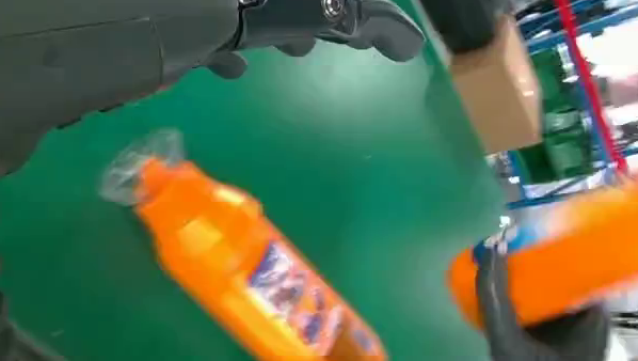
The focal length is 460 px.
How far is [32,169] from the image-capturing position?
0.273 metres

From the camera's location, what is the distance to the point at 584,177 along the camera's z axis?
2.840 metres

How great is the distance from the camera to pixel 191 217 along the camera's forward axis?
295mm

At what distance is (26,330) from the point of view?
9.98 inches

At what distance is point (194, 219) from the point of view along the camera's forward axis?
29.6 centimetres
